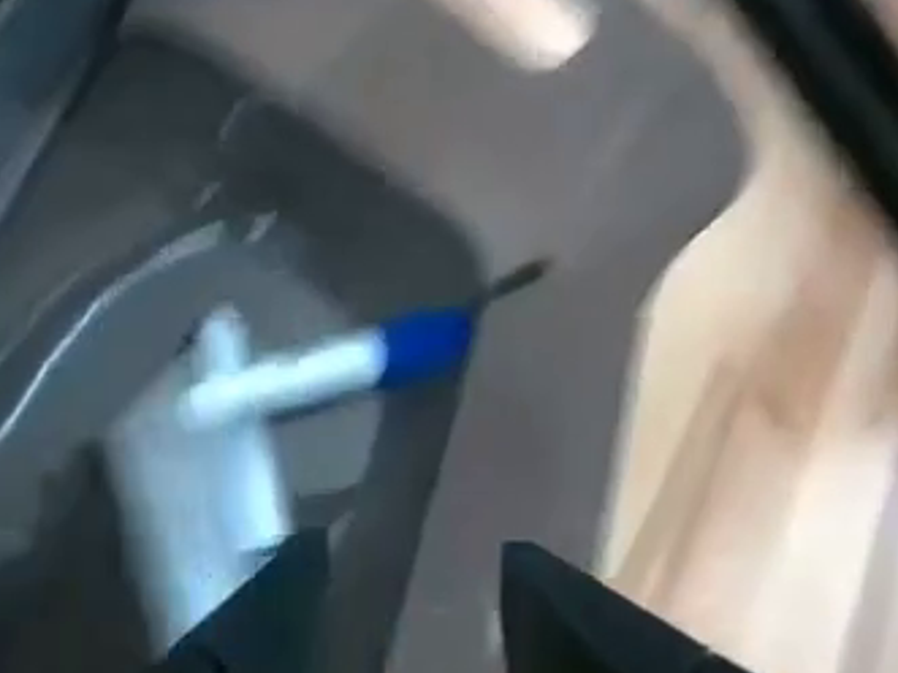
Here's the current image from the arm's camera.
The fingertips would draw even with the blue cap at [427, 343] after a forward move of 0.129 metres.
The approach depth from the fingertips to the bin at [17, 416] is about 0.072 metres.
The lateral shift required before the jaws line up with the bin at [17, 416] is 0.078 metres left.
